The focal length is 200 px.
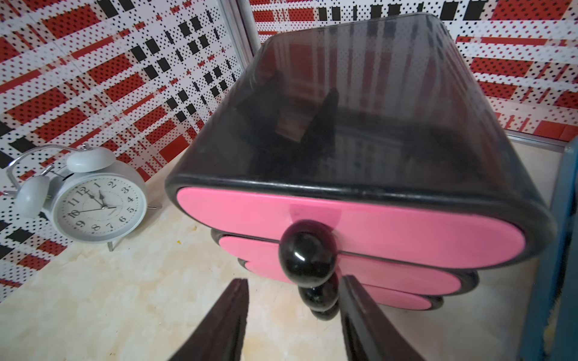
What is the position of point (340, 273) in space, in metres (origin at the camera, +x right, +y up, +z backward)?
(0.037, -0.067, -0.151)

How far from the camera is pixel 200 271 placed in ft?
0.904

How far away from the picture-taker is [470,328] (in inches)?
7.41

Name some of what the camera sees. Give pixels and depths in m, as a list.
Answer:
- black knobs [308,253]: 0.097 m
- white alarm clock [97,206]: 0.291 m

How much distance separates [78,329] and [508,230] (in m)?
0.434

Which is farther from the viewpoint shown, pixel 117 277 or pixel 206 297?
pixel 117 277

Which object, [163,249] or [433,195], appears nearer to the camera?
[433,195]

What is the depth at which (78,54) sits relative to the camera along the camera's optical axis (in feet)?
1.092

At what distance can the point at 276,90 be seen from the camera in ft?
0.483

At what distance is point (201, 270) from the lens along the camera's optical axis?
0.905 ft

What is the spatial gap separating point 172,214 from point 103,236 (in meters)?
0.094

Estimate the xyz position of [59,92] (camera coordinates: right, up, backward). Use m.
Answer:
(-0.379, 0.130, -0.330)

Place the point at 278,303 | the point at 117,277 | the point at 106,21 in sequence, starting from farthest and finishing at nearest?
the point at 106,21 → the point at 117,277 → the point at 278,303

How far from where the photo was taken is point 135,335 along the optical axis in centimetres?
24.2

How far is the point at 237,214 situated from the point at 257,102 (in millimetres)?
73

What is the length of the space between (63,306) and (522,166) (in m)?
0.489

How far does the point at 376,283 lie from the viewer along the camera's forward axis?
15.5cm

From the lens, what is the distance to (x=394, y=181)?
8.5 centimetres
